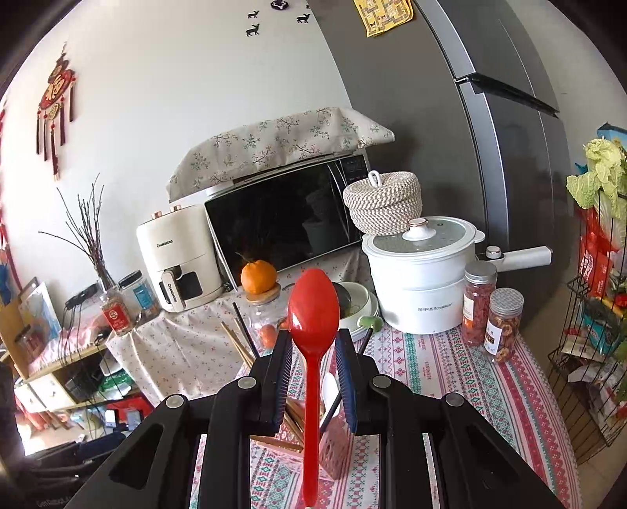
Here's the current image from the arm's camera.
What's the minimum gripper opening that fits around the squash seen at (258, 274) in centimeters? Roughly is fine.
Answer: 8
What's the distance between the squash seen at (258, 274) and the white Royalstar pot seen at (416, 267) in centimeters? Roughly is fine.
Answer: 32
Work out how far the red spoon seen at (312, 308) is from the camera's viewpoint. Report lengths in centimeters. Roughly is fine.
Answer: 12
